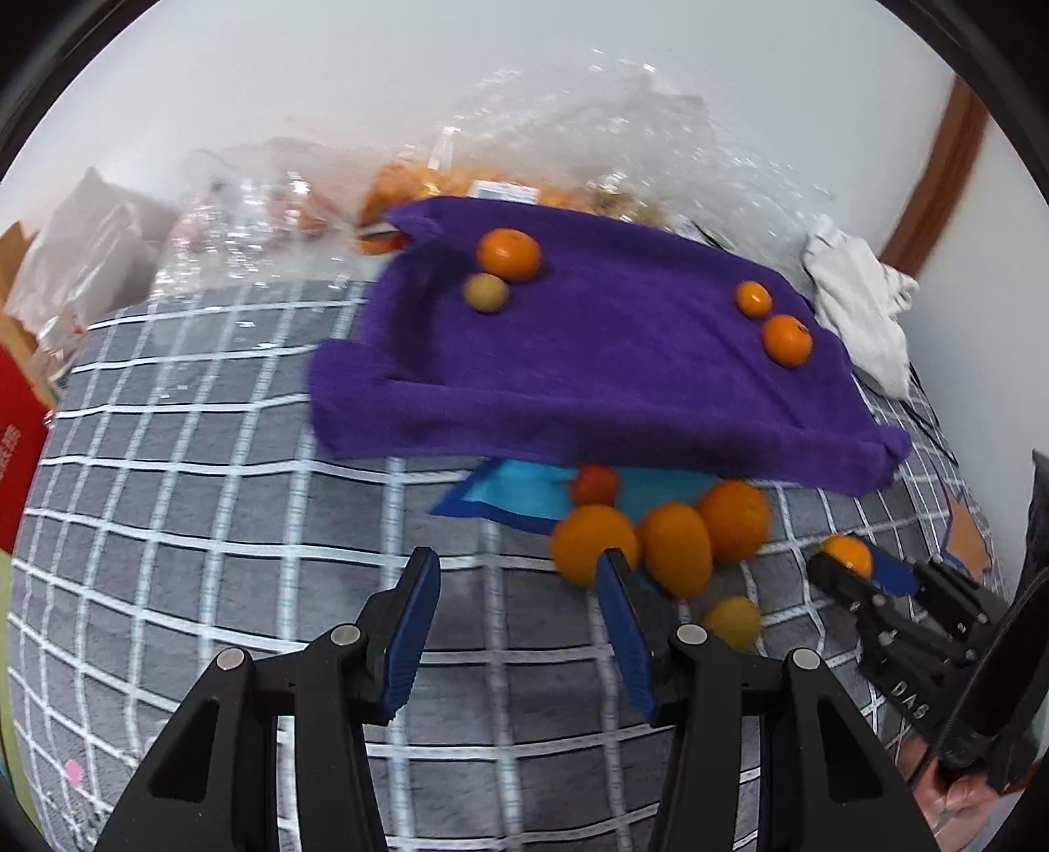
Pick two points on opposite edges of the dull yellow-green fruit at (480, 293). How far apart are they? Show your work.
Physical span ≈ 2.7 cm
Edges: (463, 293), (509, 293)
Apparent span = 509 - 463 = 46 px
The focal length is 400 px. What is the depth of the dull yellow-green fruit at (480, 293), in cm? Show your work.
Distance from the camera = focal length * physical span / apparent span = 400 * 2.7 / 46 = 23.5 cm
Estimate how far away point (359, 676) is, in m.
0.065
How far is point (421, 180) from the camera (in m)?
0.296
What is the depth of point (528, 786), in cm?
11.0
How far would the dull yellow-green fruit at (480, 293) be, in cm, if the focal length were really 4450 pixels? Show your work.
Distance from the camera = focal length * physical span / apparent span = 4450 * 2.7 / 46 = 261.2 cm
